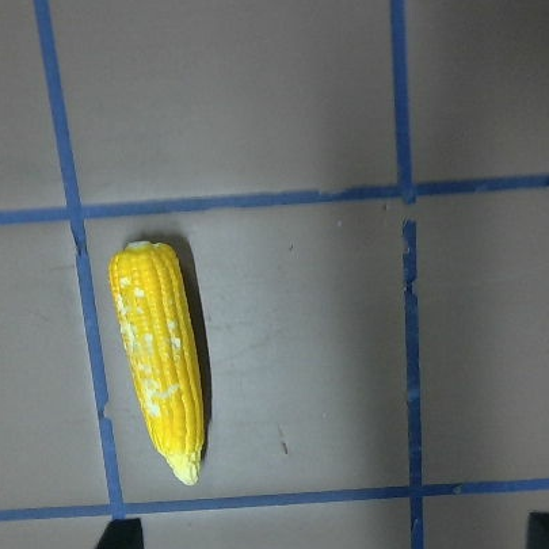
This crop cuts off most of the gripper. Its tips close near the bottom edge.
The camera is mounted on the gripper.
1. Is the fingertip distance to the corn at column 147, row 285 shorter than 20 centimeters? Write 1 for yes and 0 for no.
0
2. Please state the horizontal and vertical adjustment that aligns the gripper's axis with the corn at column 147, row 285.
left by 10.3 centimeters and up by 4.1 centimeters
